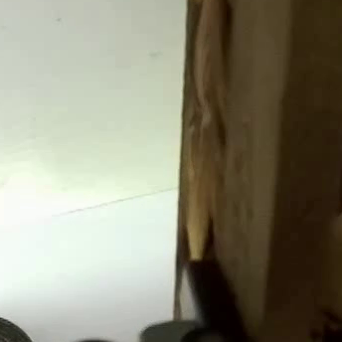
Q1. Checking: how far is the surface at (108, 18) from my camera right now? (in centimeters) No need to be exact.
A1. 49 cm

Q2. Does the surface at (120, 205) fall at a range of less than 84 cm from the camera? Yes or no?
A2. yes

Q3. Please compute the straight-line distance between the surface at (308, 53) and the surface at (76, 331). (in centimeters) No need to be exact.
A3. 46 cm

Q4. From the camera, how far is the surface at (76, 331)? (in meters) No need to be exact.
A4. 0.55 m

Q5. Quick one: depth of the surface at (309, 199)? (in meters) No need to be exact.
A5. 0.13 m

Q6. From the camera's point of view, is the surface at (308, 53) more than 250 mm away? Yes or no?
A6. no

